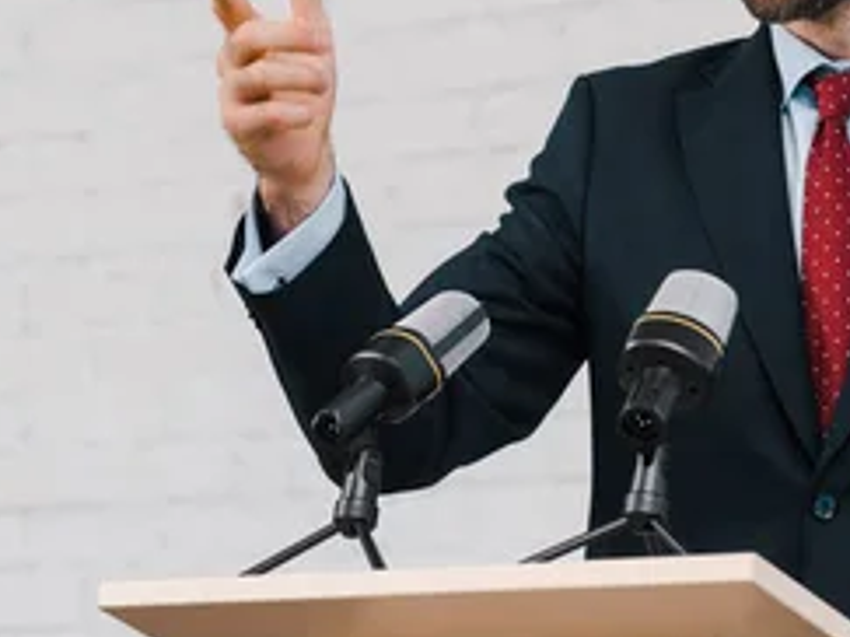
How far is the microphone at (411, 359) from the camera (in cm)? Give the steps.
Edges: (322, 440), (474, 296)
True size parallel to the image plane ≈ 10.2 cm
Size in pixels = √((474 − 322)² + (440 − 296)²) = 209 px
Focal length ≈ 7610 px
Distance from the camera = focal length × true size ÷ size in pixels = 7610 × 10.2 ÷ 209 = 371.4 cm
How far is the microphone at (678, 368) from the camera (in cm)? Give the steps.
Edges: (711, 274), (629, 438)
True size parallel to the image plane ≈ 8.9 cm
Size in pixels = √((711 − 629)² + (438 − 274)²) = 183 px
Distance from the camera = focal length × true size ÷ size in pixels = 7610 × 8.9 ÷ 183 = 370.1 cm
